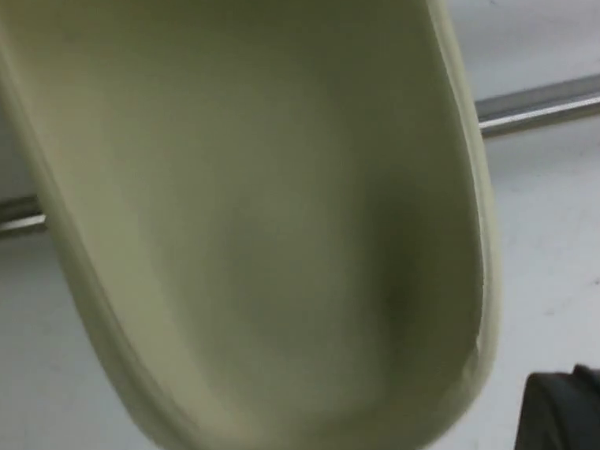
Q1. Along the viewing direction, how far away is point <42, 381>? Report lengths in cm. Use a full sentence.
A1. Looking through the camera, point <42, 381> is about 23 cm away.

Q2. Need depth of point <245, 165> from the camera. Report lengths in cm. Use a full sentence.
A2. Point <245, 165> has a depth from the camera of 15 cm.

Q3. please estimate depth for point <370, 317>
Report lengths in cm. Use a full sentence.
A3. In camera coordinates, point <370, 317> has a depth of 14 cm.

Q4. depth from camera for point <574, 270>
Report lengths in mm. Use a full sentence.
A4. The camera is separated from point <574, 270> by 239 mm.

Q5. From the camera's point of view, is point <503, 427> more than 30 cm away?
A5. no

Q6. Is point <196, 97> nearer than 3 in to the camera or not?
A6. no

